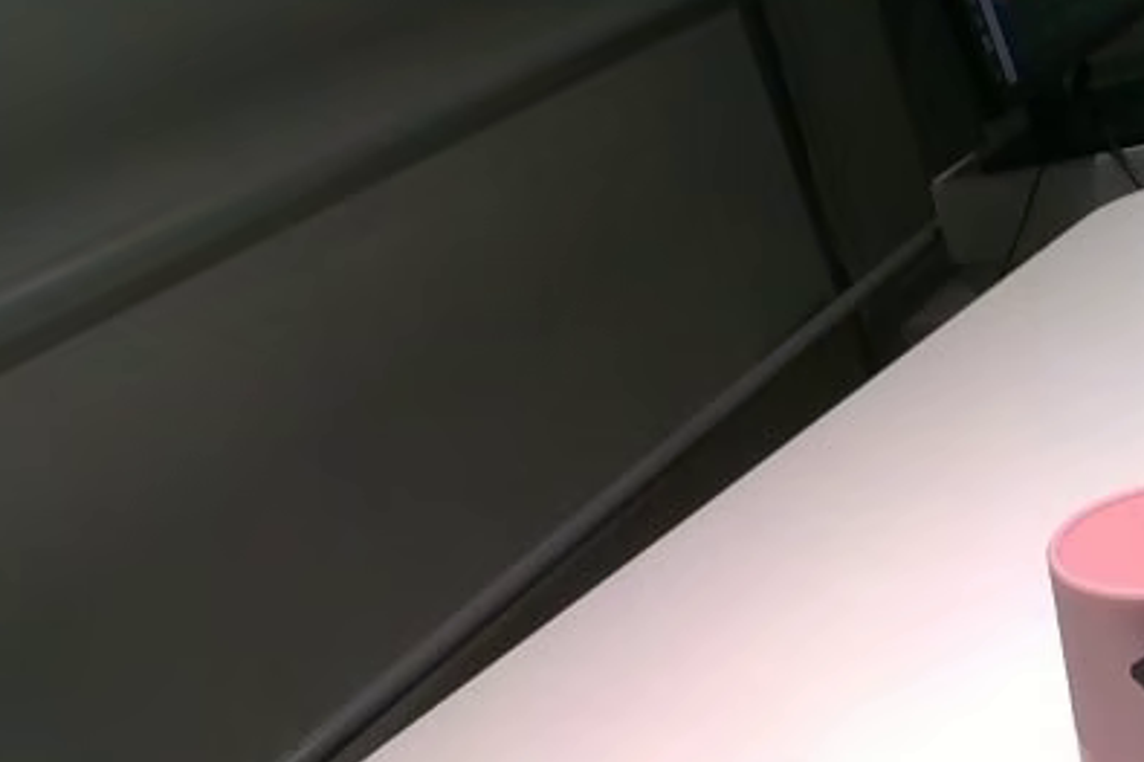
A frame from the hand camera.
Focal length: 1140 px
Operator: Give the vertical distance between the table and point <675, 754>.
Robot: 0 mm
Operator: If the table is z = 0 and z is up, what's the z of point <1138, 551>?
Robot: 83 mm
